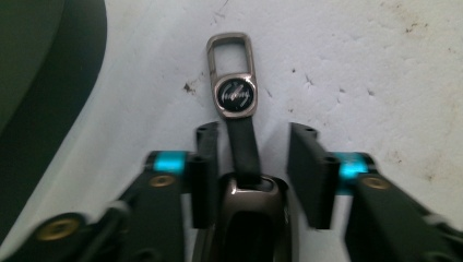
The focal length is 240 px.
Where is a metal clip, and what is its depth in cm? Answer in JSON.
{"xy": [234, 86], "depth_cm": 10.7}
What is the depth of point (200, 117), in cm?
11.3
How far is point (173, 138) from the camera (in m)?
0.112
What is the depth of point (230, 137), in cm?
10.4
